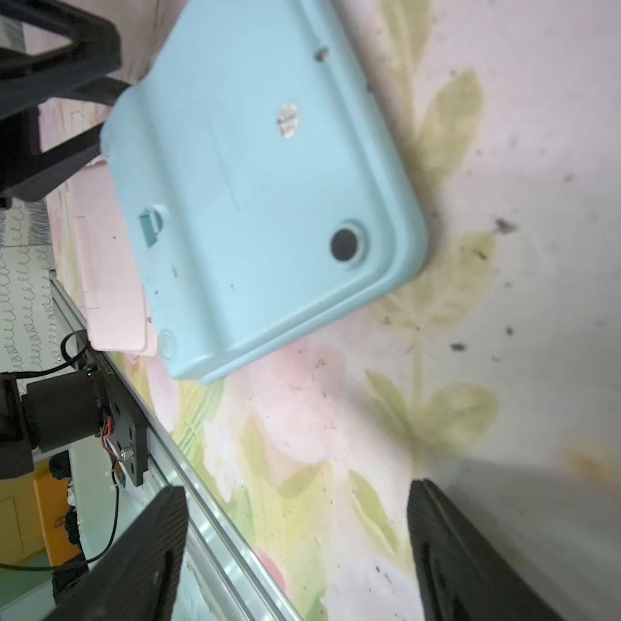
- After rotating the image 180 degrees, would the metal rail seen at (221,536) be shown higher than the pink calculator seen at (112,269)?
- yes
- If a function returns true when its first argument is farther from the camera, does `check(the metal rail seen at (221,536), the light blue calculator seen at (264,203))` return true?
- yes
- Taking x to grow rightward, would the offset dx = x_object - x_centre for the pink calculator seen at (112,269) be negative or positive?
- negative
- If a scanner bar swept this photo starting at its right side, which would it pass over later, the metal rail seen at (221,536) or the pink calculator seen at (112,269)?
- the pink calculator
- With pixel rows counted downward from the top edge, which has the larger row number, the pink calculator seen at (112,269) or the metal rail seen at (221,536)?
- the metal rail
- Is the gripper's horizontal pixel coordinate smaller or larger than the metal rail seen at (221,536)'s, when x is measured from the right edge of the camera image?
- smaller
